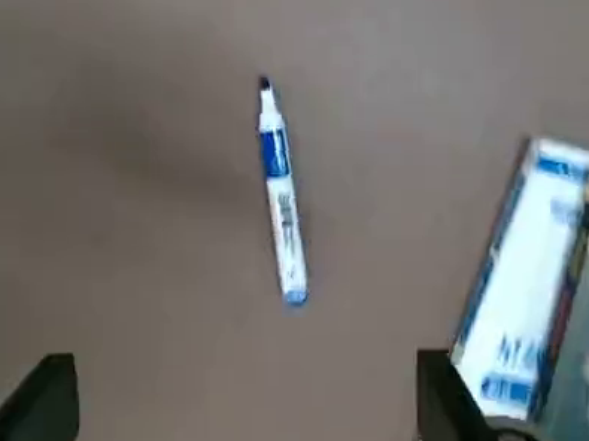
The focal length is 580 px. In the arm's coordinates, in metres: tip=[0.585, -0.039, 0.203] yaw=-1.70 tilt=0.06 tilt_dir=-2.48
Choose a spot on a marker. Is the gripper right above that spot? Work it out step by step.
Marker: at (290, 258)
Going straight down, the gripper lands at: (255, 193)
Offset right in the picture ≈ 0.020 m
Offset up in the picture ≈ -0.037 m
Picture right, in the arm's axes = (cos(yaw), sin(yaw)) = (cos(-1.70), sin(-1.70)) = (-0.129, -0.992)
Picture up, in the arm's axes = (-sin(yaw), cos(yaw)) = (0.992, -0.129)
Move = offset right × picture right + offset up × picture up = 0.020 × (-0.129, -0.992) + (-0.037) × (0.992, -0.129) = (-0.039, -0.015) m
New position = tip + move = (0.585, -0.039) + (-0.039, -0.015) = (0.546, -0.054) m
Length of the move = √((-0.039)² + (-0.015)²) = 0.042 m
Lined up (within 0.02 m)? 0.042 ≥ 0.02, so no
